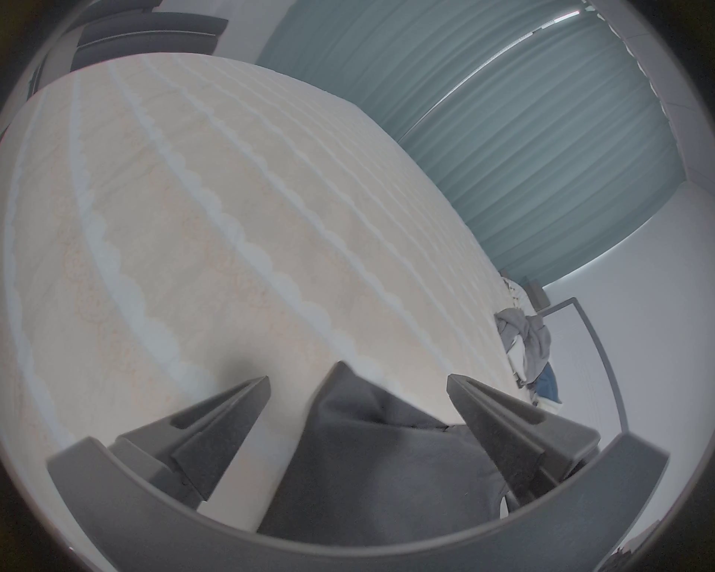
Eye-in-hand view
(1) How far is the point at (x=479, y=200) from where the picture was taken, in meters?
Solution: About 1.203 meters
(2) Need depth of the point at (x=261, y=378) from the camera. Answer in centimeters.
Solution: About 8.6 centimeters
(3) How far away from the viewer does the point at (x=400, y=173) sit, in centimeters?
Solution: About 52.5 centimeters
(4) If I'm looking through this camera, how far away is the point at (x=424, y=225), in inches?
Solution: About 15.6 inches
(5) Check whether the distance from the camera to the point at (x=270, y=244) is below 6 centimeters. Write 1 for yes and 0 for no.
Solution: 0
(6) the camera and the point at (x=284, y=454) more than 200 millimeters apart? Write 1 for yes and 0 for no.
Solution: 0
